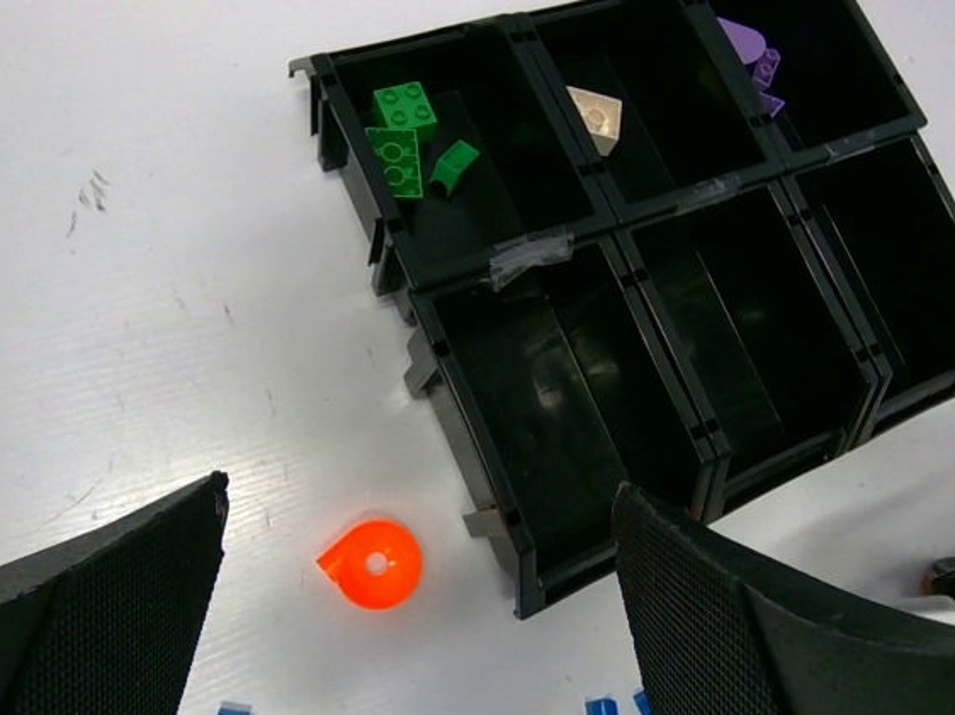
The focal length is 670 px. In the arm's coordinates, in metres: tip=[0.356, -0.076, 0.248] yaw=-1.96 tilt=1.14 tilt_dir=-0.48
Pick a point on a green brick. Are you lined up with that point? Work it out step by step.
Green brick: at (401, 102)
Going straight down, the gripper lands at: (353, 540)
Error right in the image: about 0.016 m
Error up in the image: about 0.269 m
Image right, in the arm's axes = (cos(yaw), sin(yaw)) = (cos(-1.96), sin(-1.96)) = (-0.379, -0.925)
Image up, in the arm's axes = (-sin(yaw), cos(yaw)) = (0.925, -0.379)
Move = error right * image right + error up * image up = 0.016 * (-0.379, -0.925) + 0.269 * (0.925, -0.379) = (0.243, -0.117) m
Target = tip + move = (0.356, -0.076) + (0.243, -0.117) = (0.599, -0.193) m
Distance to move = sqrt(0.243^2 + (-0.117)^2) = 0.270 m
Lined up (within 0.02 m)? 0.270 >= 0.02, so no
